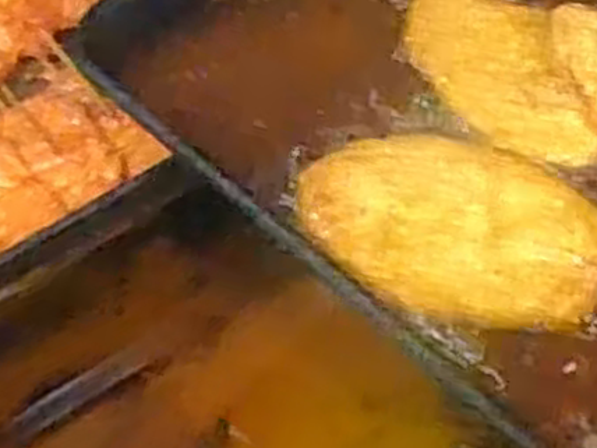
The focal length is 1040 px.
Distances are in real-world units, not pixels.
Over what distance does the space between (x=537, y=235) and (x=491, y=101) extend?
7.6 centimetres

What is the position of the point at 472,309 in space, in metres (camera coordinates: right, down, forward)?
(0.073, 0.035, 0.436)

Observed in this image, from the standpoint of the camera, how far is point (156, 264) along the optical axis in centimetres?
72.3

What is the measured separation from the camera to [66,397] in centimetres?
70.9

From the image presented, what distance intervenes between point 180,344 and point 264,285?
6.9 centimetres

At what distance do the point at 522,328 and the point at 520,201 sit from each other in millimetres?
61

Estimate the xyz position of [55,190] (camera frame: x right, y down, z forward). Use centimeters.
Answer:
(-15.7, -2.3, 68.7)

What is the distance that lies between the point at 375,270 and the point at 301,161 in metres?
0.076

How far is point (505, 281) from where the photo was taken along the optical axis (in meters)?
0.442

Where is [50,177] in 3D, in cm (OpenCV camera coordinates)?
(-16.1, -3.1, 69.6)

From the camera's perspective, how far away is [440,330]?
42.9 cm

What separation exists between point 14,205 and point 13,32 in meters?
0.203

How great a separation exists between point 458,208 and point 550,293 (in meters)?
0.056

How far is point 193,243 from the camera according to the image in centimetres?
72.6

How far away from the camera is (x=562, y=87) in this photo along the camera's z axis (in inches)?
19.35

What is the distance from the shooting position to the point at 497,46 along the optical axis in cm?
50.9

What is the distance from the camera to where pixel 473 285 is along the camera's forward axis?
0.442 m

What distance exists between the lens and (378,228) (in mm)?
457
